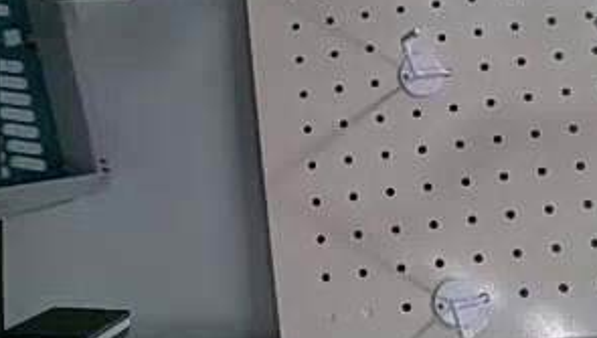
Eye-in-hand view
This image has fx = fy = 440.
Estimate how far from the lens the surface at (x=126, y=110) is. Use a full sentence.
The surface at (x=126, y=110) sits 16.1 in from the camera.
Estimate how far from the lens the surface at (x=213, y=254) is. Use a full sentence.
The surface at (x=213, y=254) sits 15.2 in from the camera.
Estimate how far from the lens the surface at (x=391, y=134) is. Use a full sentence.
The surface at (x=391, y=134) sits 13.2 in from the camera.
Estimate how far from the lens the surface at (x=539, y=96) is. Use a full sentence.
The surface at (x=539, y=96) sits 12.5 in from the camera.
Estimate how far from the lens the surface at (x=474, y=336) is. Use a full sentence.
The surface at (x=474, y=336) sits 12.3 in from the camera.
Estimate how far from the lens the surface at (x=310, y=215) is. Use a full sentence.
The surface at (x=310, y=215) sits 13.5 in from the camera.
